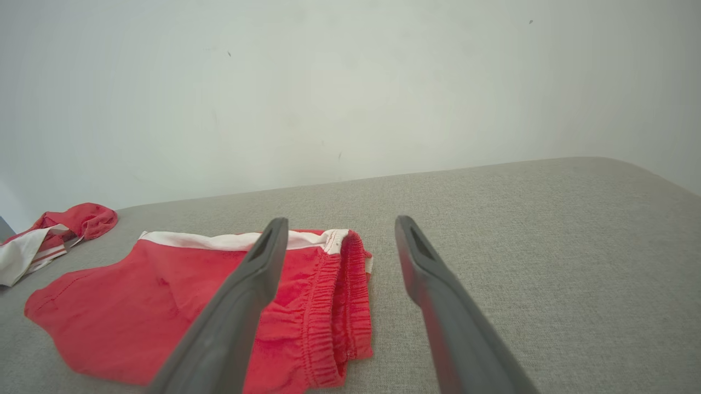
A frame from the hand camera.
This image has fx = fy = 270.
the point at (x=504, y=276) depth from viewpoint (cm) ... 22
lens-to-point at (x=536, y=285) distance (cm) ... 21
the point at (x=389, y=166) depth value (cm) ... 61
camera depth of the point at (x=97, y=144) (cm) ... 70
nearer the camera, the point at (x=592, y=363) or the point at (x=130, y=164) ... point at (x=592, y=363)
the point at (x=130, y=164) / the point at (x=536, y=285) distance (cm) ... 93
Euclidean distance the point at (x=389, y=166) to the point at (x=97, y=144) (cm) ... 79
